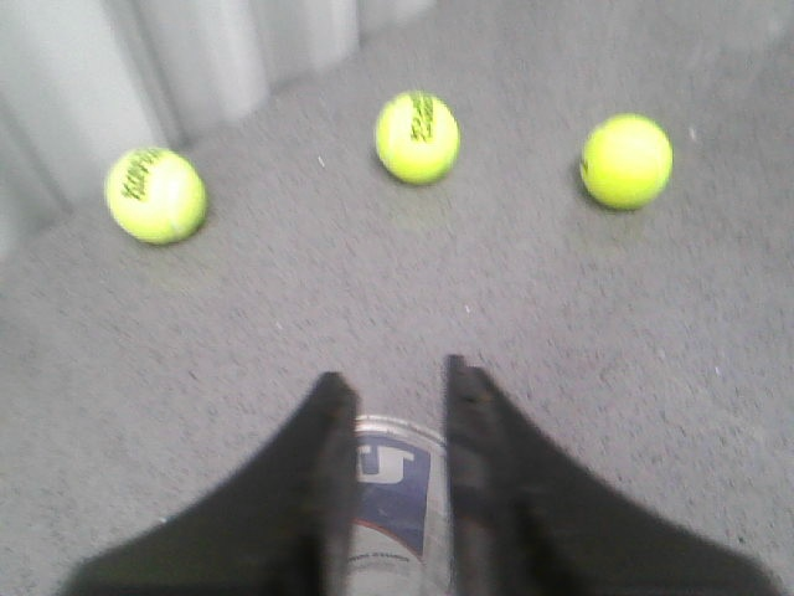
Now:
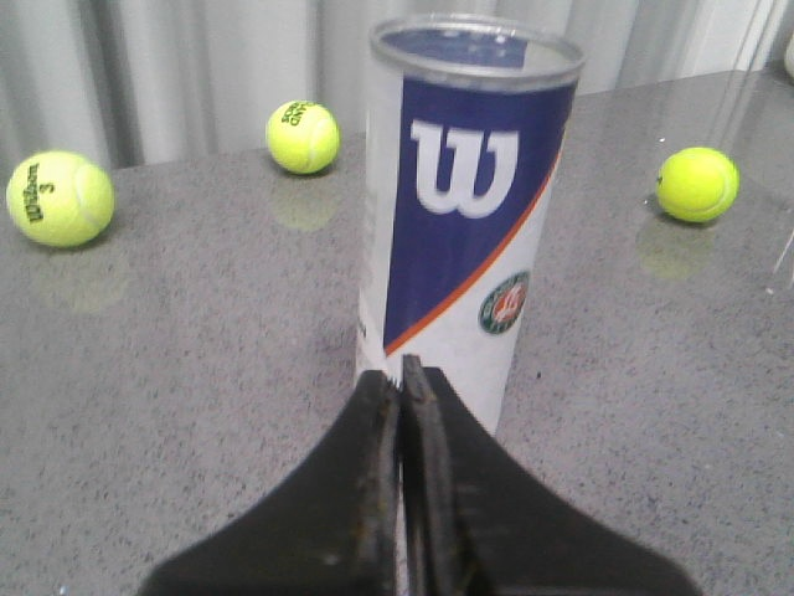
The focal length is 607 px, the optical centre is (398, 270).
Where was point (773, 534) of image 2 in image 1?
out of view
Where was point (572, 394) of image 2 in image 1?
hidden
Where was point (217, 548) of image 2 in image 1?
on the gripper
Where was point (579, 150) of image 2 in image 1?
[492, 100]
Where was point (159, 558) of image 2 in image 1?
out of view
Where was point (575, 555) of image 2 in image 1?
on the gripper
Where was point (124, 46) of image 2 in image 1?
out of view
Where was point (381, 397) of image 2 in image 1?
on the gripper
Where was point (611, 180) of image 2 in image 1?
[531, 148]
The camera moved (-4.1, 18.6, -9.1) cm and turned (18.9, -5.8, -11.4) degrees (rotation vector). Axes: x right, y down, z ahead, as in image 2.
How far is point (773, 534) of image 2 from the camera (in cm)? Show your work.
Match in image 1: out of view, so can't triangulate
Estimated depth ≈ 28.9 cm
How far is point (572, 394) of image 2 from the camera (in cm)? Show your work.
Match in image 1: hidden, so can't triangulate
Estimated depth ≈ 35.7 cm
